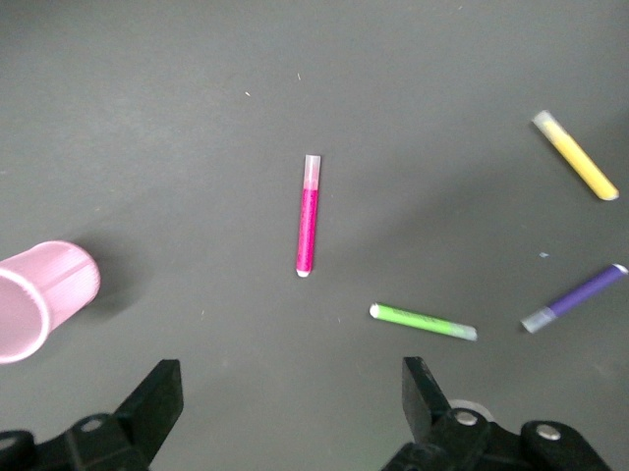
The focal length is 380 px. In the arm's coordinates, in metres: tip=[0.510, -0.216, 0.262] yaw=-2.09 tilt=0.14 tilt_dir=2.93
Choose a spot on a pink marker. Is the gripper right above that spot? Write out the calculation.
Pink marker: at (310, 229)
Going straight down, the gripper lands at: (297, 241)
Offset right in the image ≈ 0.015 m
Offset up in the image ≈ 0.016 m
Image right, in the arm's axes = (cos(yaw), sin(yaw)) = (cos(-2.09), sin(-2.09)) = (-0.496, -0.868)
Image up, in the arm's axes = (-sin(yaw), cos(yaw)) = (0.868, -0.496)
Move = offset right × image right + offset up × image up = 0.015 × (-0.496, -0.868) + 0.016 × (0.868, -0.496) = (0.006, -0.021) m
Target = tip + move = (0.510, -0.216) + (0.006, -0.021) = (0.516, -0.237) m
Length of the move = √(0.006² + (-0.021)²) = 0.022 m
Lined up (within 0.02 m)? 0.022 ≥ 0.02, so no
